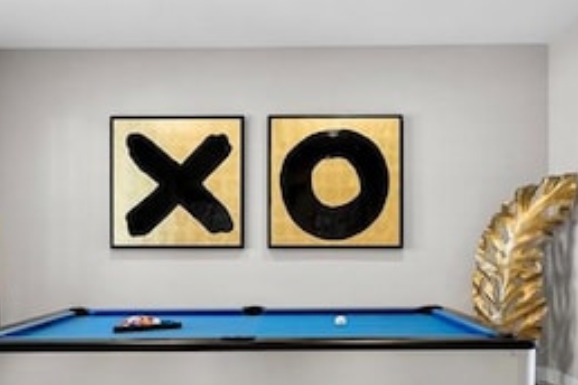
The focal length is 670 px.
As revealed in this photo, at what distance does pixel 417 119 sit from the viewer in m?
5.73

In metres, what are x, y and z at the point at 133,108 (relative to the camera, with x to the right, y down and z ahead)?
(-1.31, -0.69, 5.67)

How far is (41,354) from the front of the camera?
250 centimetres

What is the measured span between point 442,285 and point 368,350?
3244 millimetres

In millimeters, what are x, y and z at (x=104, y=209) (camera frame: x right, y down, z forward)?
(-1559, 152, 5618)

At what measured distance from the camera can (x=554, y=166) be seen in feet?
18.4

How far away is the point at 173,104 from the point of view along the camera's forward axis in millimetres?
5685

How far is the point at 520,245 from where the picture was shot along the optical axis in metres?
5.11

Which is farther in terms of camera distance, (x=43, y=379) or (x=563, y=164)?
(x=563, y=164)

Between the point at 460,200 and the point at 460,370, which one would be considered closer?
the point at 460,370

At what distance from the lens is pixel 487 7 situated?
4.88 m

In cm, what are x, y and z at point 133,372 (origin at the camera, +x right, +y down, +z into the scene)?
(-60, 69, 252)

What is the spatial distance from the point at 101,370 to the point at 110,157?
335 cm

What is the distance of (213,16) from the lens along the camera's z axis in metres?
4.95

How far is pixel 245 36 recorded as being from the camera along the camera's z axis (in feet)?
17.8

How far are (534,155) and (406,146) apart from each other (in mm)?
1075

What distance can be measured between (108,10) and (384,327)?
3.00m

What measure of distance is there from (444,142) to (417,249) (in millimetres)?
928

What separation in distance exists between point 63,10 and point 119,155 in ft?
4.21

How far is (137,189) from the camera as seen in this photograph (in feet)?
18.3

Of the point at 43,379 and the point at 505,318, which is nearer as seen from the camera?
the point at 43,379
